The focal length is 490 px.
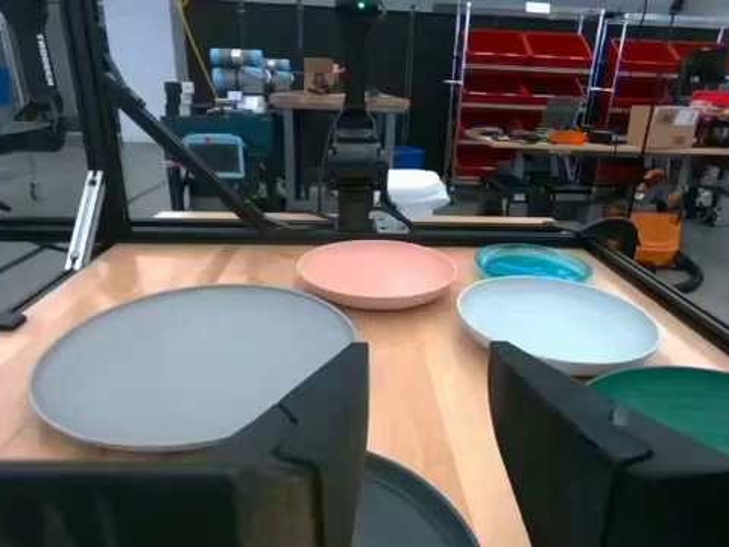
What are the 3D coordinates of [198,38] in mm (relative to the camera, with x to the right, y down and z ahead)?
(-1255, -1773, 3742)

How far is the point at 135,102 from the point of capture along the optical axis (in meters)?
0.669

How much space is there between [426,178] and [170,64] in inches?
132.13

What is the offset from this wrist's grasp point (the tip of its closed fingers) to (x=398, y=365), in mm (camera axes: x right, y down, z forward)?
(17, 64, 336)

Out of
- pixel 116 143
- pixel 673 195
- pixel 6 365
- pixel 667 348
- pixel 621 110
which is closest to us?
pixel 6 365

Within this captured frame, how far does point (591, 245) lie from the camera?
0.757m

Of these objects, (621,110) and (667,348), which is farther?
(621,110)

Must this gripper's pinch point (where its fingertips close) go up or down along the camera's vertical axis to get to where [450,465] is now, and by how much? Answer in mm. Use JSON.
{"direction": "down", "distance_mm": 112}

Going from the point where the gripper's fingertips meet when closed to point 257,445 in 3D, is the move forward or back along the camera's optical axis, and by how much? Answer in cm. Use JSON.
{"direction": "back", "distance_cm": 4.7}

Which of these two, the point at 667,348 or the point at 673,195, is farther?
the point at 673,195

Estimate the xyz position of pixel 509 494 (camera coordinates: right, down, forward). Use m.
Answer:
(0.092, 0.141, 0.308)

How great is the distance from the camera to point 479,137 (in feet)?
10.961

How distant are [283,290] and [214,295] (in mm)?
72

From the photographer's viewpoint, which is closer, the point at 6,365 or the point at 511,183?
the point at 6,365

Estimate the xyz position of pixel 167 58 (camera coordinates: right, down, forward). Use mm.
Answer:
(-1866, -2041, 4711)

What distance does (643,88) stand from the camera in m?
4.424

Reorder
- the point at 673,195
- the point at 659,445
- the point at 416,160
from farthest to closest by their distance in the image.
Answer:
1. the point at 416,160
2. the point at 673,195
3. the point at 659,445

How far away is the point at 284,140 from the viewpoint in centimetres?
286.8

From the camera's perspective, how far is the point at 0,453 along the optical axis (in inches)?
12.95

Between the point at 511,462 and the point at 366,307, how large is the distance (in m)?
0.449

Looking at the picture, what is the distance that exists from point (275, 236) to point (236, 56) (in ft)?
7.177

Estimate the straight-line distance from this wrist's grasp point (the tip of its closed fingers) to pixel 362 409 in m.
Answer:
0.024

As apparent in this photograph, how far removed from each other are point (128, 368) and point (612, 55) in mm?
5100

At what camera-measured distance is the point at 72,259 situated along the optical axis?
0.648 m

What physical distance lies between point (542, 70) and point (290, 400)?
4.837m

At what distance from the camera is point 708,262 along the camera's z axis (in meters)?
3.390

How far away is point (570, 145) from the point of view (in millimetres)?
3160
